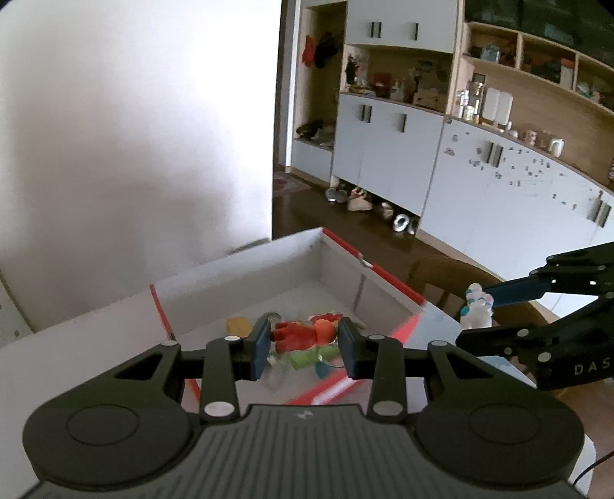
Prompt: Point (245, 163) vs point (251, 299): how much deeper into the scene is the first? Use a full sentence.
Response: The depth of point (245, 163) exceeds that of point (251, 299) by 0.71 m.

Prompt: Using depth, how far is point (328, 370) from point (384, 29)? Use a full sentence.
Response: The straight-line distance between point (328, 370) and point (384, 29) is 2.23 m.

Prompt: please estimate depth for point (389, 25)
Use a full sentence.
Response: Along the camera's viewing axis, point (389, 25) is 1.50 m out.

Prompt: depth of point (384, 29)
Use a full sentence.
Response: The distance between the lens and point (384, 29) is 1.55 m.

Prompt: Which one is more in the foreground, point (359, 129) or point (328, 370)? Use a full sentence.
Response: In the comparison between point (359, 129) and point (328, 370), the closer to the camera is point (328, 370).

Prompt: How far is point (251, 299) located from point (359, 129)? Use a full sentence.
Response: A straight line from point (251, 299) to point (359, 129) would be 2.07 m long.

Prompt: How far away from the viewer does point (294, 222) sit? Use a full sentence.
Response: From the lens, point (294, 222) is about 2.17 m away.

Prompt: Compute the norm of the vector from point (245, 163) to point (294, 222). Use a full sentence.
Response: A straight line from point (245, 163) to point (294, 222) would be 1.06 m long.

